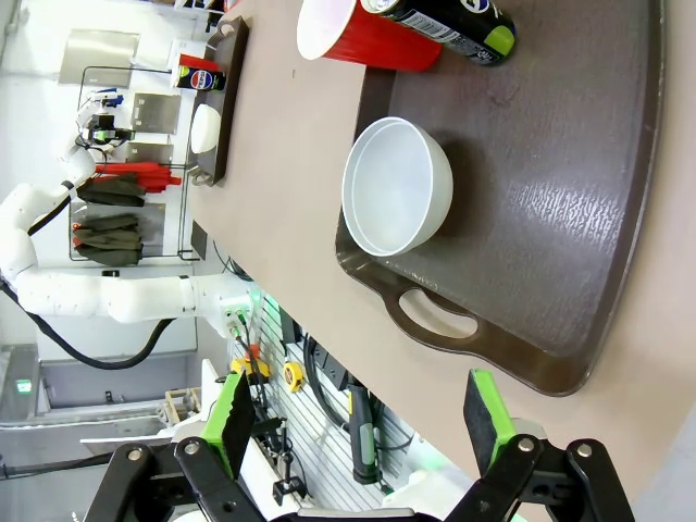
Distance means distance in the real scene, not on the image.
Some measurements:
The estimated distance from the point at x=576, y=69 to the point at x=280, y=447 is 96.6 cm.
Of the point at x=576, y=69 and the point at x=481, y=132, the one nearer the lens is the point at x=576, y=69.
Of the two, the point at x=64, y=483 and the point at x=269, y=233, the one nearest the camera is the point at x=269, y=233.
In terms of distance to the camera, between the point at x=280, y=447 and the point at x=165, y=238 the larger belongs to the point at x=165, y=238.
The camera's distance to the point at x=59, y=432 comes out to 289.6 cm.
